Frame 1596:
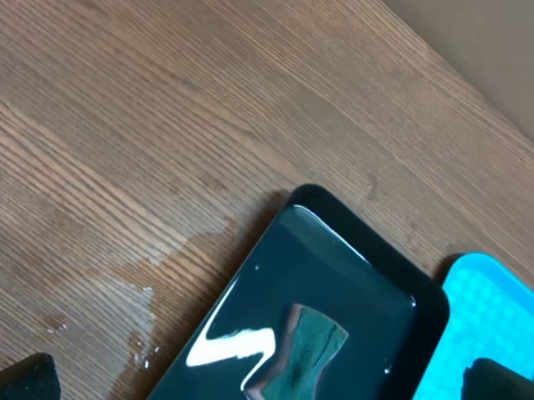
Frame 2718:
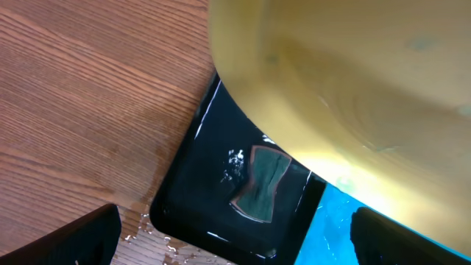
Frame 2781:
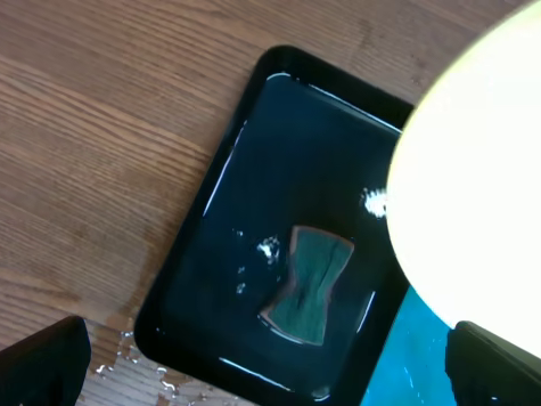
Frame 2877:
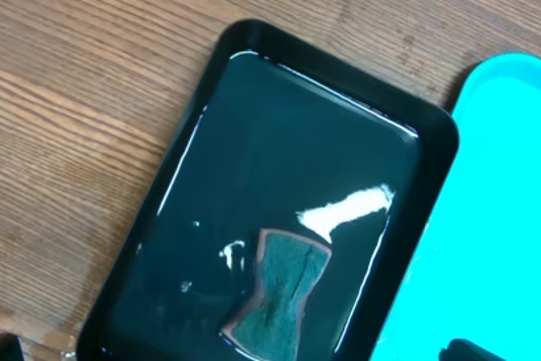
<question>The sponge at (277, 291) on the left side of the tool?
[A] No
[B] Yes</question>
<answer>[A] No</answer>
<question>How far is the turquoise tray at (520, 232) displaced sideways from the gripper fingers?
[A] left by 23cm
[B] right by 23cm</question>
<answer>[B] right by 23cm</answer>
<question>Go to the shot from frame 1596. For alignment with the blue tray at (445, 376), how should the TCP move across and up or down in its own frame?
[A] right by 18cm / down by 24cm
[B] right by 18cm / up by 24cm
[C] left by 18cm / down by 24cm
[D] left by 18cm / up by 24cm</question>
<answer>[A] right by 18cm / down by 24cm</answer>
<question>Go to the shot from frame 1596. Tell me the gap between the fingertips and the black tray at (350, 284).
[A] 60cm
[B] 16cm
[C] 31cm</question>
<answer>[C] 31cm</answer>
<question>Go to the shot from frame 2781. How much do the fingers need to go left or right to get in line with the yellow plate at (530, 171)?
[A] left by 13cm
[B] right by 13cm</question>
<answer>[B] right by 13cm</answer>
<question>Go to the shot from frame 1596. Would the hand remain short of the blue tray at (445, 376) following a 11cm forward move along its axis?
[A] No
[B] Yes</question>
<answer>[B] Yes</answer>
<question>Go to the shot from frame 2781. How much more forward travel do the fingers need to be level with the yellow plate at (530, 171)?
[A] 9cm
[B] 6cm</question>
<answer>[A] 9cm</answer>
